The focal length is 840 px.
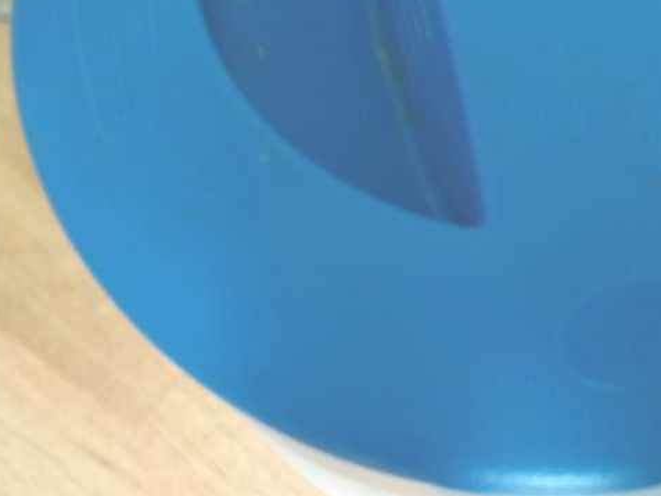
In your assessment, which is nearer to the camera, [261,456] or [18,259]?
[18,259]

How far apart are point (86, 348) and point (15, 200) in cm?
7.4

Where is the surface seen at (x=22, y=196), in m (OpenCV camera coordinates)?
(-0.134, -0.023, 0.364)

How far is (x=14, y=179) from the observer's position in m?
0.36

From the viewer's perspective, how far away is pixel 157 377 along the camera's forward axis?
39.5 centimetres

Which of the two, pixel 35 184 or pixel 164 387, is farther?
pixel 164 387

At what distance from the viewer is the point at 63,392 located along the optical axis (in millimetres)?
383

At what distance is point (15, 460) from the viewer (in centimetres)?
38.1

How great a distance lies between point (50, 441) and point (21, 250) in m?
0.09

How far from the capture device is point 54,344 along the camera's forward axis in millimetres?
379

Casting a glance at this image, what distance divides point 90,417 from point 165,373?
3.8 cm

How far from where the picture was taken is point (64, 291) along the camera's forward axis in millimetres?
376

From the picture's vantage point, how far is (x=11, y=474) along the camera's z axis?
38.1 centimetres

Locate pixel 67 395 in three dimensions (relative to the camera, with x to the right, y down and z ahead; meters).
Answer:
(-0.119, 0.067, 0.384)

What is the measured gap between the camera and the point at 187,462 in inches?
15.92

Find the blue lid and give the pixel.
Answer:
(358, 176)
